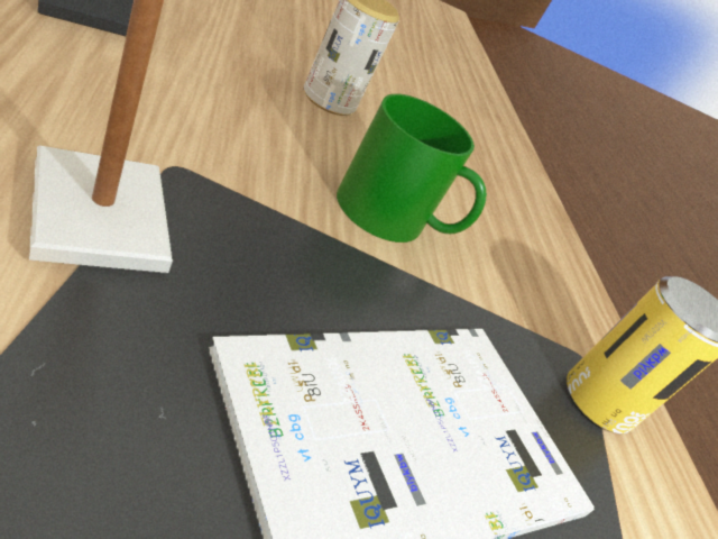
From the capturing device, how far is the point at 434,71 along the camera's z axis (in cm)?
97.5

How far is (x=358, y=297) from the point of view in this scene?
505 millimetres

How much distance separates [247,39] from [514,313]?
18.09 inches

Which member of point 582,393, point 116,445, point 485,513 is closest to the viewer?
point 116,445

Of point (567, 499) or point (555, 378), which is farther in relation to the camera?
point (555, 378)

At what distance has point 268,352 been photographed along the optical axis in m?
0.41

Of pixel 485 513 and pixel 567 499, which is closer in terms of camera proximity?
pixel 485 513

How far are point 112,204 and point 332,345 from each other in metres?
0.18

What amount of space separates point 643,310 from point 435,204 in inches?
7.70

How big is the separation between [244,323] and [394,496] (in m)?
0.15

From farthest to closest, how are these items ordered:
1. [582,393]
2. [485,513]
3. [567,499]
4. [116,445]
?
1. [582,393]
2. [567,499]
3. [485,513]
4. [116,445]

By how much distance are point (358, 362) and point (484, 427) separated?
9.9 centimetres

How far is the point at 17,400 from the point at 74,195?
0.16 meters

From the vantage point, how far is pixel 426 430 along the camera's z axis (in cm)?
41.8

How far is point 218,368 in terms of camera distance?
0.40 m

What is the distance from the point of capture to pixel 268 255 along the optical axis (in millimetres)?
495

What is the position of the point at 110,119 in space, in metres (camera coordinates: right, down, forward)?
(-0.154, -0.093, 0.396)

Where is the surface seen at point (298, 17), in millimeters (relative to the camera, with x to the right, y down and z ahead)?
(-84, -353, 897)

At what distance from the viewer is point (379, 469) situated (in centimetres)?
37.9

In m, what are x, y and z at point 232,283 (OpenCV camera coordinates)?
(-0.090, 0.010, 0.456)

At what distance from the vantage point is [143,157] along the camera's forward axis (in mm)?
519

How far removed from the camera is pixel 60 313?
377 millimetres

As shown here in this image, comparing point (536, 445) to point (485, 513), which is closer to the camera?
point (485, 513)
